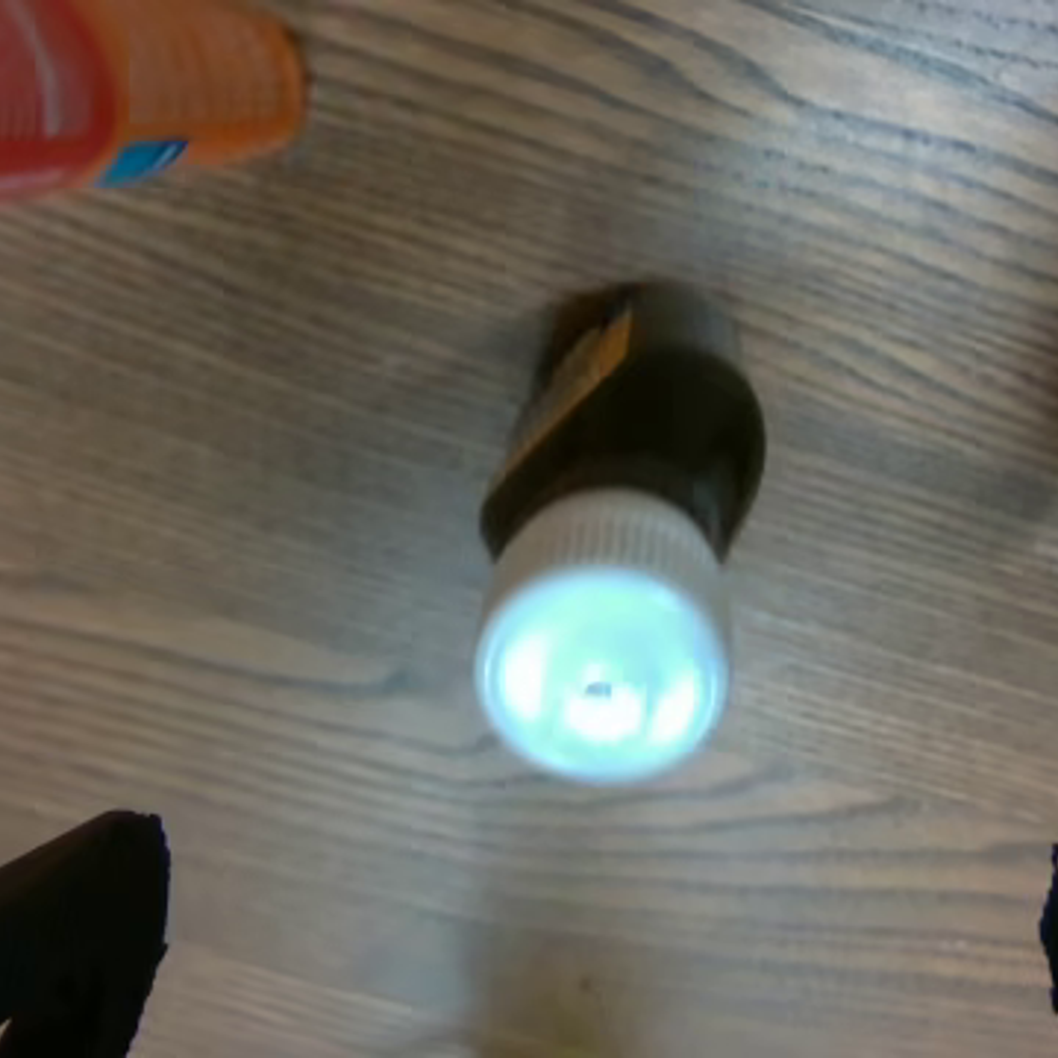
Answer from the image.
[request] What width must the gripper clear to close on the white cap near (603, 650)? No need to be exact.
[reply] 27 millimetres.
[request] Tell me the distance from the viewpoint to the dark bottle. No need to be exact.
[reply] 110 millimetres.
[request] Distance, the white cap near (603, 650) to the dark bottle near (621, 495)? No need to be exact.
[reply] 19 millimetres.
